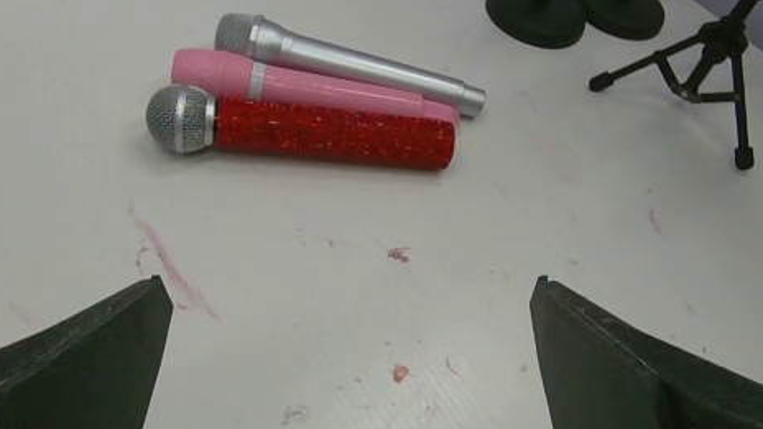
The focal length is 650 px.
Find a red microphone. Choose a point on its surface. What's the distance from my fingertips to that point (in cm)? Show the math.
Where the fingertips would meet: at (348, 298), depth: about 14.9 cm
Red microphone: at (186, 119), depth: about 45.5 cm
Ahead = object depth - fingertip depth = 45.5 - 14.9 = 30.6 cm
Right of the fingertips: about -12.8 cm
Down from the fingertips: about -8.8 cm
Straight-line distance = sqrt(ahead^2 + right^2 + down^2) = sqrt(30.6^2 + (-12.8)^2 + (-8.8)^2) = 34.3 cm
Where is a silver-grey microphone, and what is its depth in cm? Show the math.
Location: (257, 36)
Opposite edges: (217, 26), (483, 103)
Size in pixels = sqrt((483 - 217)^2 + (103 - 26)^2) = 277 px
True size: about 23.3 cm
Distance = focal length * true size / size in pixels = 650 * 23.3 / 277 = 54.7 cm
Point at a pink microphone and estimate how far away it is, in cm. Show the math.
Location: (219, 73)
Opposite edges: (173, 64), (458, 121)
Size in pixels = sqrt((458 - 173)^2 + (121 - 64)^2) = 291 px
True size: about 23.4 cm
Distance = focal length * true size / size in pixels = 650 * 23.4 / 291 = 52.3 cm
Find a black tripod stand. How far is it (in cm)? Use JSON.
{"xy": [724, 36], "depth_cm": 57.7}
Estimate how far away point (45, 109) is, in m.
0.492
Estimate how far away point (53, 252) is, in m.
0.420
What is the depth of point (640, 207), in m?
0.550
